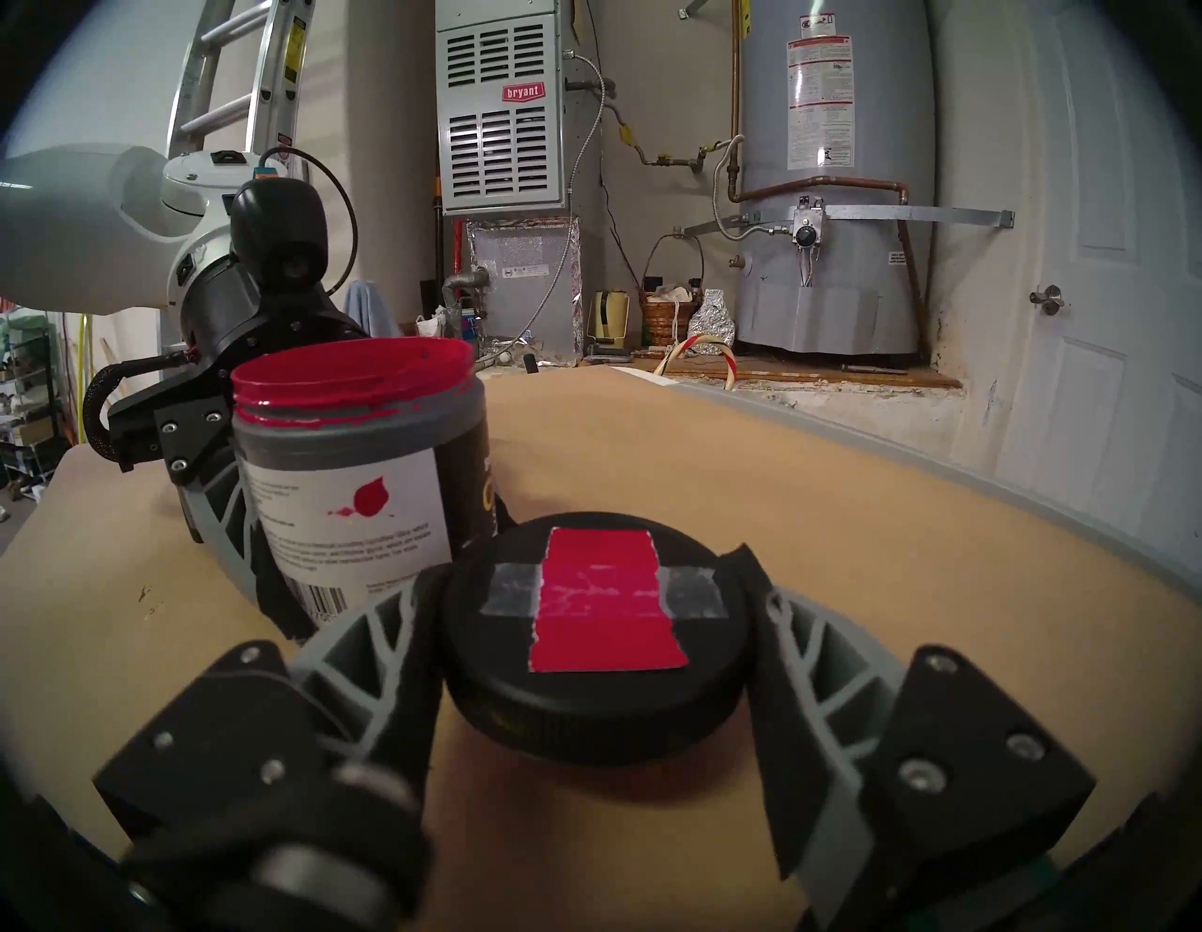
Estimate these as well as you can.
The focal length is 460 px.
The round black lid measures 60 mm across.
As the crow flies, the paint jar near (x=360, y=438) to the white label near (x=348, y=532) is 24 mm.
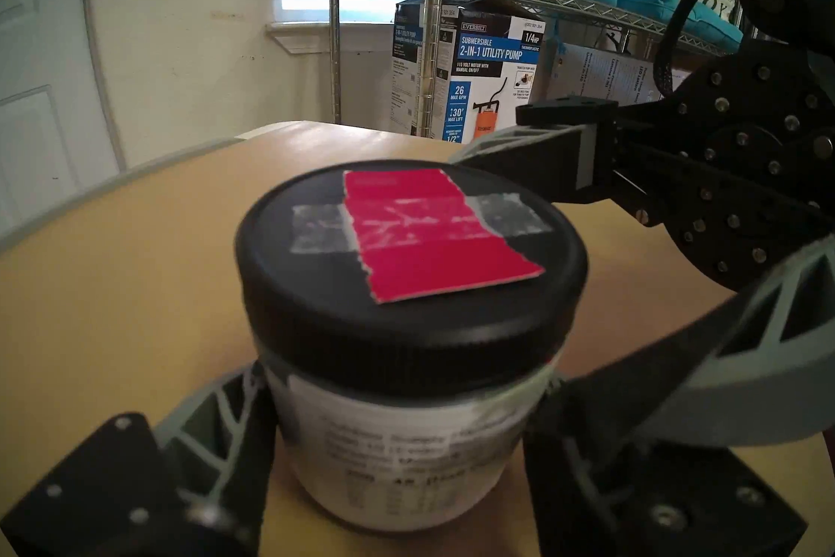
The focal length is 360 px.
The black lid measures 62 mm across.
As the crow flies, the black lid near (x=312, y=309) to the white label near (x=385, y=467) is 39 mm.
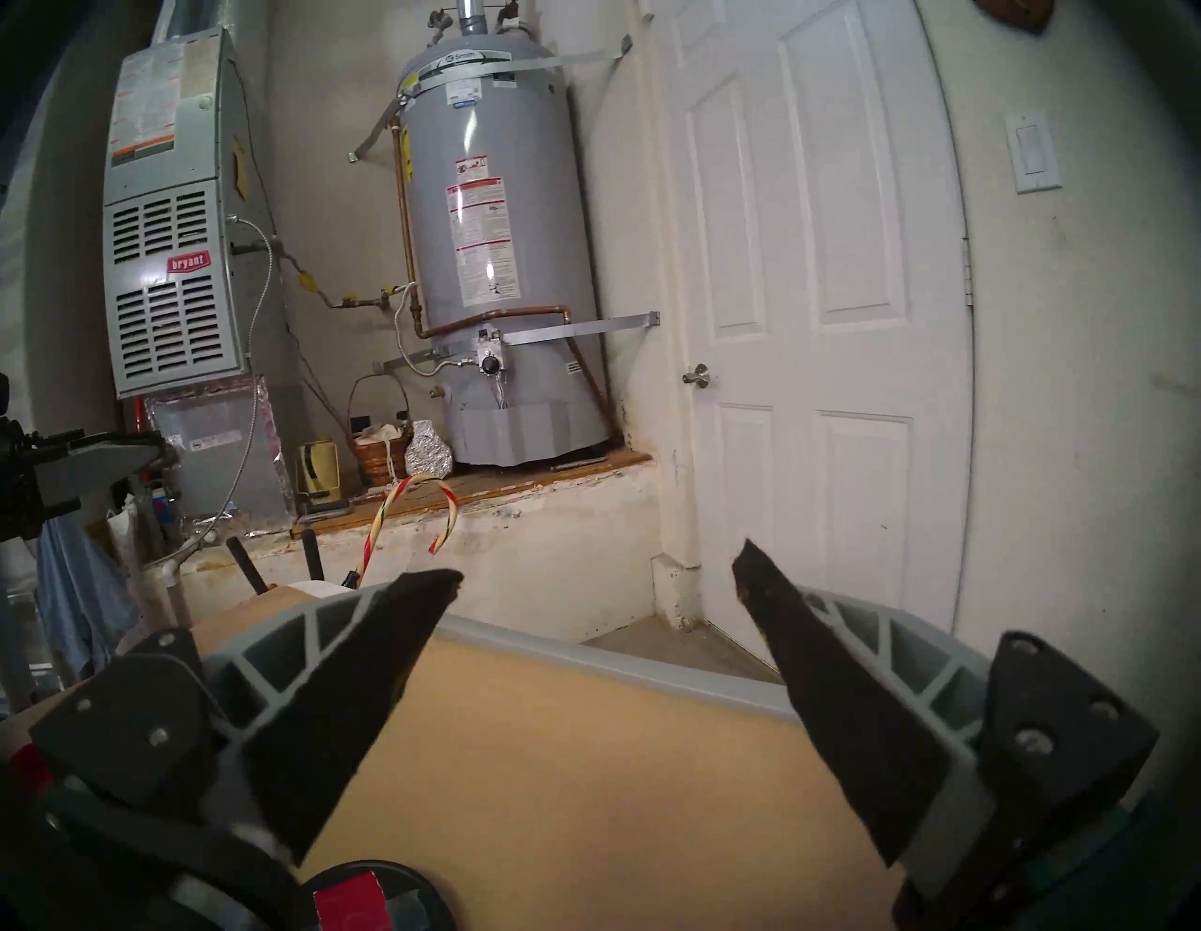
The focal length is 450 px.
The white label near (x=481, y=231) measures 185 mm across.
